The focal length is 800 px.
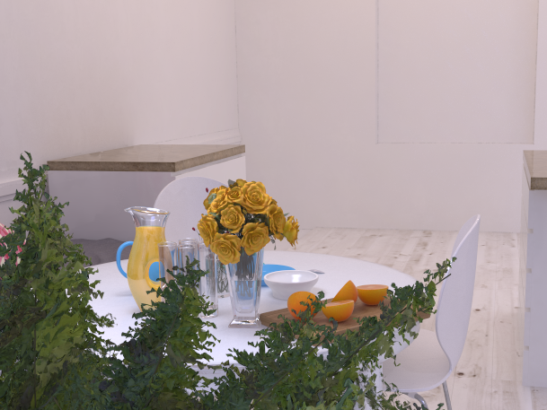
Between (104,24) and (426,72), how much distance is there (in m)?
2.86

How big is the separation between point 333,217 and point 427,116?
3.68 feet

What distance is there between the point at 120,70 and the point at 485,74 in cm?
300

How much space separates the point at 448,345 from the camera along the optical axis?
1.98 meters

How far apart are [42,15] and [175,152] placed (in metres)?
0.93

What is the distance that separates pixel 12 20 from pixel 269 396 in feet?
11.6

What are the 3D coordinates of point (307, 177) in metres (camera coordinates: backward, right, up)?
(-6.61, 0.28, 0.23)

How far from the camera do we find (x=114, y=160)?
3.83 metres

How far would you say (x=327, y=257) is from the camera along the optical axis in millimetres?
2586

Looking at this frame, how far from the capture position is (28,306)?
1.22ft

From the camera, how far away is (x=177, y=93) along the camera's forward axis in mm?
5457

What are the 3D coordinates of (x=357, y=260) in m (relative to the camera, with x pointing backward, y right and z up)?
(-2.52, 0.27, -0.18)

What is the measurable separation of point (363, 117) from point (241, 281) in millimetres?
4726

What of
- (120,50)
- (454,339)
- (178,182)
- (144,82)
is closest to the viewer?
(454,339)

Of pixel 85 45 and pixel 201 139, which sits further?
pixel 201 139

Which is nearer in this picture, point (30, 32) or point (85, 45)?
point (30, 32)

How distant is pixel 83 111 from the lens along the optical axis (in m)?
4.26

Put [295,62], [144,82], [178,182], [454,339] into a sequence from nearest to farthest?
[454,339] < [178,182] < [144,82] < [295,62]

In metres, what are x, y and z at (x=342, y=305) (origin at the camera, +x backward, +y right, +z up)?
(-1.76, 0.15, -0.22)

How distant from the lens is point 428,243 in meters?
5.88

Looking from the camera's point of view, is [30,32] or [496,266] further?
[496,266]

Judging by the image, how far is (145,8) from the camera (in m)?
4.96

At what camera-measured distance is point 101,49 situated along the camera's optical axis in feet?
14.5
